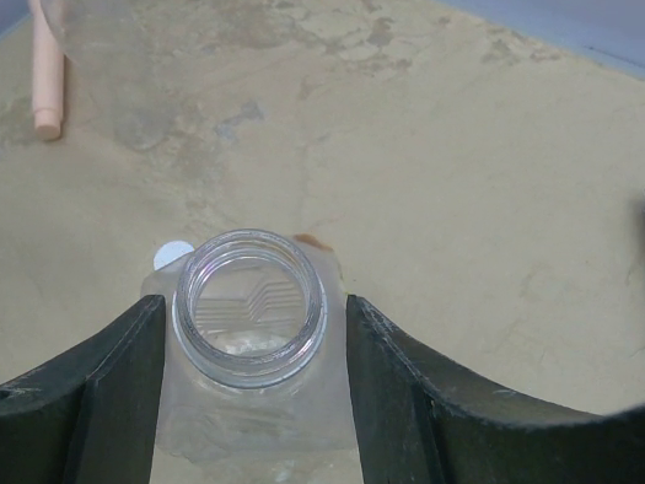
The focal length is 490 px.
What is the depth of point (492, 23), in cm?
51.9
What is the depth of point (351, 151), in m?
0.462
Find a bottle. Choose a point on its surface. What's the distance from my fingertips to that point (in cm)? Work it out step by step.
Where the fingertips would meet: at (257, 307), depth: about 14.9 cm
Bottle: at (95, 27), depth: about 38.1 cm
Forward = object depth - fingertip depth = 38.1 - 14.9 = 23.2 cm
Right of the fingertips: about -13.1 cm
Down from the fingertips: about -19.4 cm
Straight-line distance = sqrt(forward^2 + right^2 + down^2) = sqrt(23.2^2 + (-13.1)^2 + (-19.4)^2) = 33.0 cm
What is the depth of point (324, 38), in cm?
53.9
